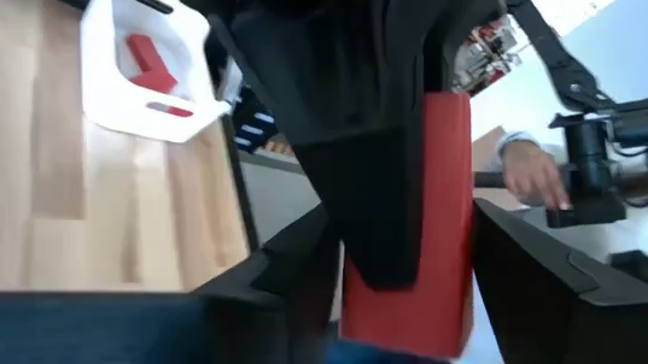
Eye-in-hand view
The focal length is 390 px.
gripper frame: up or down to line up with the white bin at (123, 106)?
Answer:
down
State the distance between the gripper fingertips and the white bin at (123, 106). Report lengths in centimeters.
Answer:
about 42.7 cm
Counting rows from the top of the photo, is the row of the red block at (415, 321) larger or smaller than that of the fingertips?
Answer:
larger
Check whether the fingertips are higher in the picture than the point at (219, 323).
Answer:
yes
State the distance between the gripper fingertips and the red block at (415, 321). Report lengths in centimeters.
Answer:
about 2.7 cm
